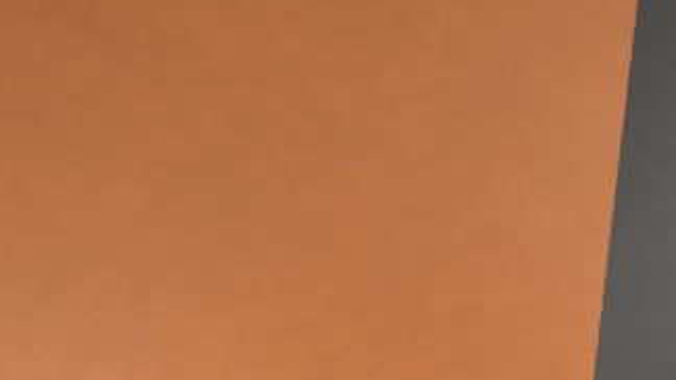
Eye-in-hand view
**Compute the depth of the box seen at column 215, row 111 in camera coordinates.
(1) 20 cm
(2) 40 cm**
1

**Compute the depth of the spot at pixel column 142, row 40 in camera coordinates.
(1) 11 cm
(2) 6 cm
(3) 3 cm
(4) 19 cm**
4

**Compute the depth of the spot at pixel column 328, row 303 in camera coordinates.
(1) 23 cm
(2) 12 cm**
1

**Compute the depth of the spot at pixel column 30, row 203 in camera coordinates.
(1) 29 cm
(2) 20 cm
(3) 14 cm**
2

**Compute the depth of the spot at pixel column 211, row 69 in camera coordinates.
(1) 38 cm
(2) 19 cm**
2

**Compute the depth of the spot at pixel column 28, row 255 in camera coordinates.
(1) 6 cm
(2) 21 cm
(3) 11 cm
(4) 39 cm**
2

**Estimate how far from the lens the spot at pixel column 188, row 34 is.
(1) 19 cm
(2) 33 cm**
1

